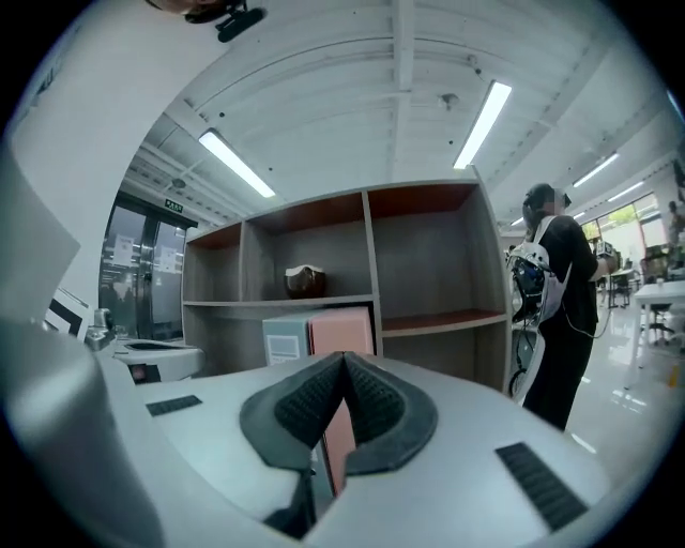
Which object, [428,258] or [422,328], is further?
[428,258]

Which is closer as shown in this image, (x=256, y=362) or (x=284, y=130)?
(x=256, y=362)

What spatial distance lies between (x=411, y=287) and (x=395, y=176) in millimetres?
2577

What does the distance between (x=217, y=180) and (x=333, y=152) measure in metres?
2.024

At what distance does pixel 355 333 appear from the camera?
6.40 inches

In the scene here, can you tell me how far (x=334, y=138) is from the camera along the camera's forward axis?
5.817 feet

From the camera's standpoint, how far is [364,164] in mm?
2279

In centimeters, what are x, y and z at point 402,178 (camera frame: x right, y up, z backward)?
(109.0, 172.0, -258.9)

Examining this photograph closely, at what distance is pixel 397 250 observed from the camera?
40.5cm

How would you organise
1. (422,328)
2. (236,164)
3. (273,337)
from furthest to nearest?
(236,164) > (422,328) > (273,337)

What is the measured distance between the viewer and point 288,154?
1.963m

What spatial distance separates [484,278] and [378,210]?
303mm

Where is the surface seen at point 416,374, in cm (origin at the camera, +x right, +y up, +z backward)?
(3.9, -5.4, -7.3)

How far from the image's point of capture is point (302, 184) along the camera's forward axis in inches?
105.86

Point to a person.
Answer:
(560,314)

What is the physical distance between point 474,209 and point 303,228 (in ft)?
1.523

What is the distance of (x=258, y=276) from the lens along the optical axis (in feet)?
1.379

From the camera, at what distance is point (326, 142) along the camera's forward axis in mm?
1836
